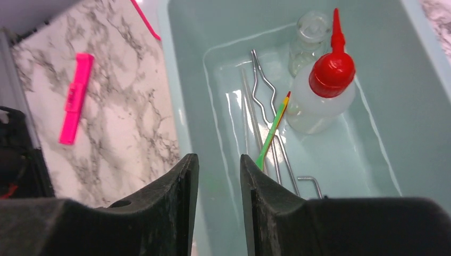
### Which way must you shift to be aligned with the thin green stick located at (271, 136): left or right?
right

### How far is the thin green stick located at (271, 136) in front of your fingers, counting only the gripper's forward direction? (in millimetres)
110mm

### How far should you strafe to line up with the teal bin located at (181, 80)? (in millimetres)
36mm left

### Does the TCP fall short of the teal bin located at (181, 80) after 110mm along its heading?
no

